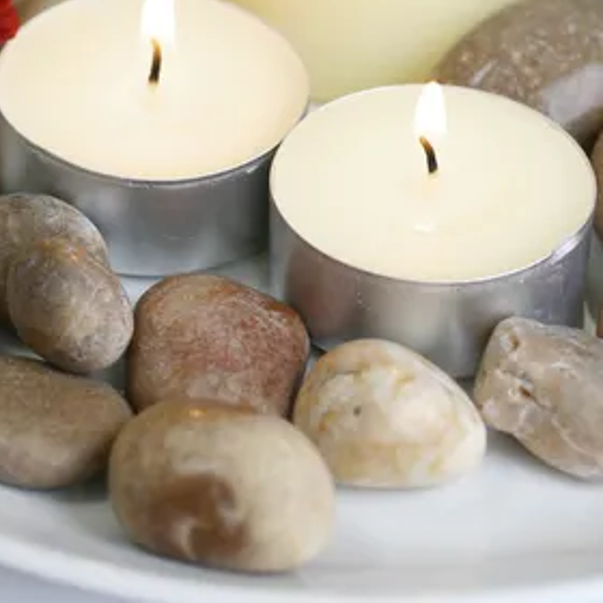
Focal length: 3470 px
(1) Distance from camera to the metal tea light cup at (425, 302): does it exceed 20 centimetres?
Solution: Yes
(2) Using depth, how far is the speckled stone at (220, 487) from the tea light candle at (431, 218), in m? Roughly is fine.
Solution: About 0.06 metres
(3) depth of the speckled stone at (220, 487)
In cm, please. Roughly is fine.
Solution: About 38 centimetres
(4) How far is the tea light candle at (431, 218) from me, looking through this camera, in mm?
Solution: About 422 millimetres
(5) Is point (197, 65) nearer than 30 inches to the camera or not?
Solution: Yes
